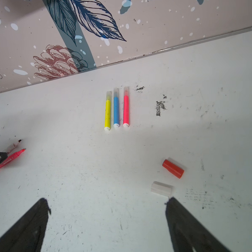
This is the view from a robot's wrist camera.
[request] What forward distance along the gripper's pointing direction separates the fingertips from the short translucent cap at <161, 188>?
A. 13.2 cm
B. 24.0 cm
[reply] A. 13.2 cm
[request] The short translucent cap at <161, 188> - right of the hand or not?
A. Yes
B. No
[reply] A. Yes
